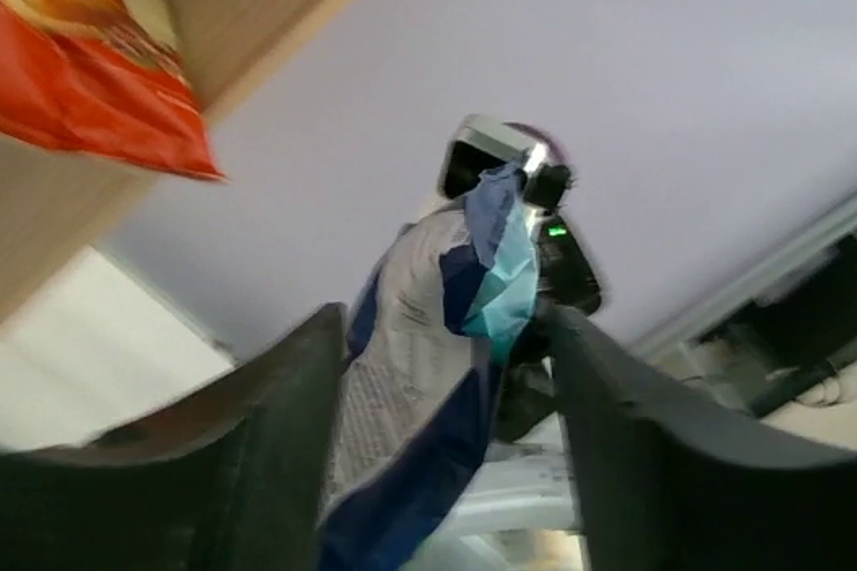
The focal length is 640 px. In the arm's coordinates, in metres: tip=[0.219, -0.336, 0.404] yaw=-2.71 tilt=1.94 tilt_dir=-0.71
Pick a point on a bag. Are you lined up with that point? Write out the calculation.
Bag: at (398, 404)
Where the gripper would land if it went straight down: (452, 323)
Error right in the picture ~ 0.016 m (measured parallel to the ground, though from here the point appears left of the landing spot)
Error up in the picture ~ 0.020 m (measured parallel to the ground, though from here the point appears below the landing spot)
Picture right, in the arm's axes = (cos(yaw), sin(yaw)) = (cos(-2.71), sin(-2.71)) = (-0.908, -0.418)
Picture up, in the arm's axes = (-sin(yaw), cos(yaw)) = (0.418, -0.908)
Move = error right * picture right + error up * picture up = 0.016 * (-0.908, -0.418) + 0.020 * (0.418, -0.908) = (-0.006, -0.025) m
Goal = tip + move = (0.219, -0.336) + (-0.006, -0.025) = (0.213, -0.361) m
Length of the move = sqrt((-0.006)**2 + (-0.025)**2) = 0.026 m
Lined up (within 0.02 m)? 0.026 >= 0.02, so no
